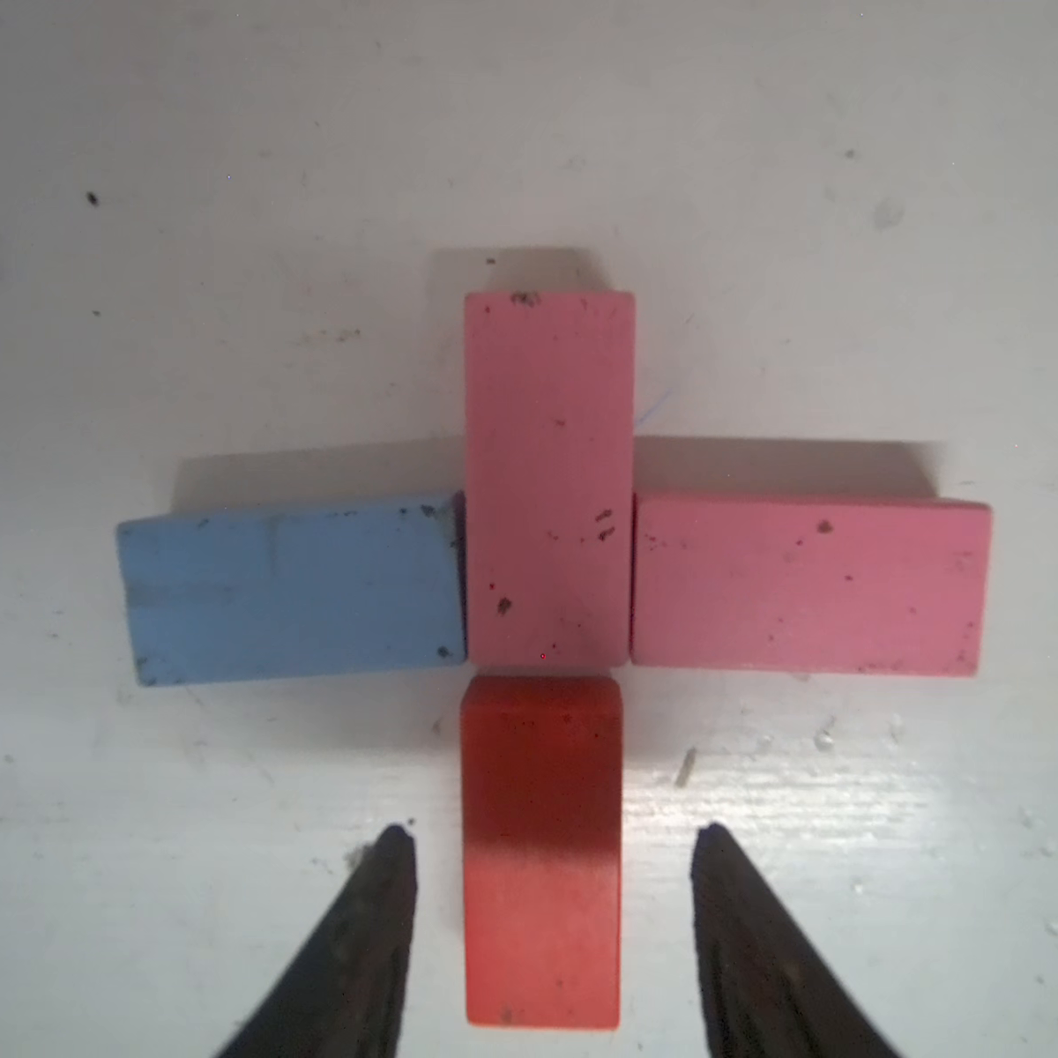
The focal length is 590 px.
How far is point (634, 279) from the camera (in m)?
0.110
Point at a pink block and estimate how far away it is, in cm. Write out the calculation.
Pixel: (549, 346)
Edges: (465, 480), (631, 480)
Apparent span = 631 - 465 = 166 px
Physical span ~ 2.8 cm
Depth = focal length * physical span / apparent span = 590 * 2.8 / 166 = 10.0 cm
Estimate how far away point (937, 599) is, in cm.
10.1
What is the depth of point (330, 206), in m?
0.110
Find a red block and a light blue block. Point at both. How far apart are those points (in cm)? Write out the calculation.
Red block: pixel (538, 729), depth ~ 10.6 cm
Light blue block: pixel (262, 592), depth ~ 10.4 cm
Difference across the image ~ 5.4 cm
Depth difference = 10.6 - 10.4 = 0.2 cm
Distance = sqrt(difference across the image**2 + depth difference**2) = sqrt(5.4**2 + 0.2**2) = 5.4 cm
